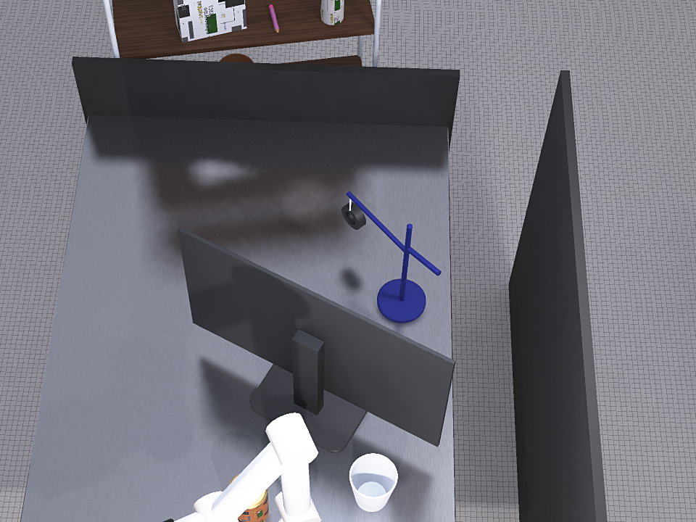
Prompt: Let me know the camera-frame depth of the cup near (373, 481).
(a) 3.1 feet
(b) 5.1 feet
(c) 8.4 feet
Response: (c)

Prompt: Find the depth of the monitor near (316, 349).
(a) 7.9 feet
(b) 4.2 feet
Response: (a)

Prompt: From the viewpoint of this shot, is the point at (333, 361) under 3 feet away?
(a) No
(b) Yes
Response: (a)

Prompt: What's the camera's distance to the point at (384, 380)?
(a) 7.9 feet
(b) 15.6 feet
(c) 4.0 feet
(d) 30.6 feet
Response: (a)

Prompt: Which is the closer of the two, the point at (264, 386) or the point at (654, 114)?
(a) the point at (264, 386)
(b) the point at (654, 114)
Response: (a)

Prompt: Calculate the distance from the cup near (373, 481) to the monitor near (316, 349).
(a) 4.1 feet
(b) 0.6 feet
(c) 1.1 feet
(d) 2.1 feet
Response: (c)

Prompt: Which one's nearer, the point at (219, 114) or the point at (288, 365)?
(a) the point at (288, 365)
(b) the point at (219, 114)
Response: (a)

